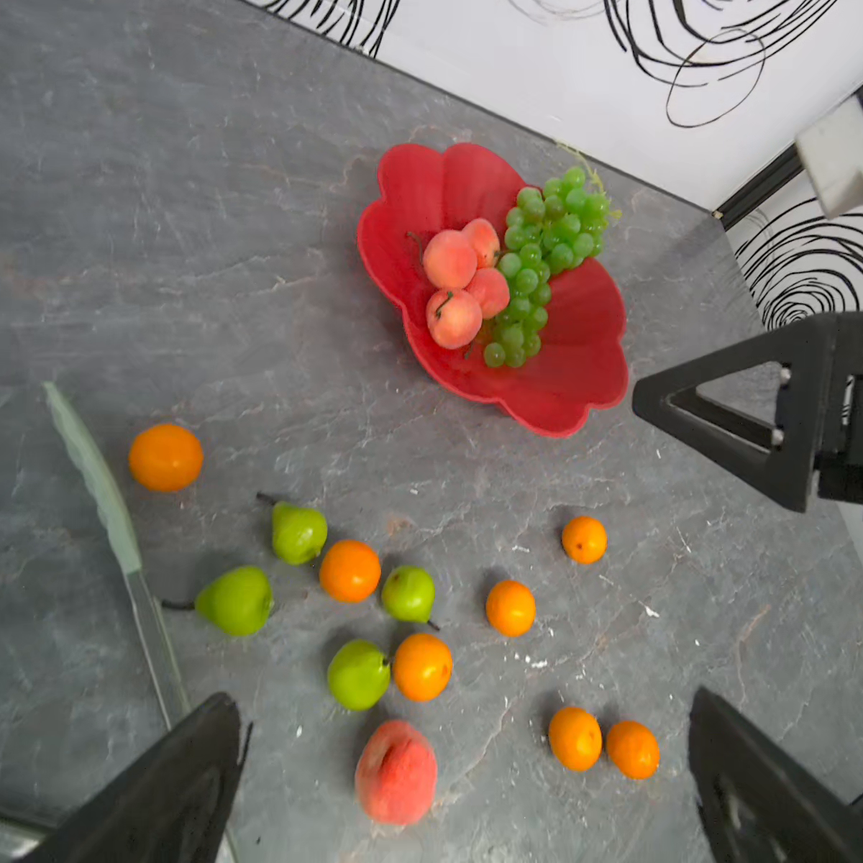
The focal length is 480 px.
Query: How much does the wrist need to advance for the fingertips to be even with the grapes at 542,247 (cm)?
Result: Around 39.7cm
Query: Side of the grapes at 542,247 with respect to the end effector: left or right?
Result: Right
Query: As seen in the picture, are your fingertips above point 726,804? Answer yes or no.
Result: Yes
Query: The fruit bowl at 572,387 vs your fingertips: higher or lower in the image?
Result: Higher
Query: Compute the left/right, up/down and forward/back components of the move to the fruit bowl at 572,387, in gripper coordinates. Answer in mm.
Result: Right: 91mm / down: 64mm / forward: 323mm
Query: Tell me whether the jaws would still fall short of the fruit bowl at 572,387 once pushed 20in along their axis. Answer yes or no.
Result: No
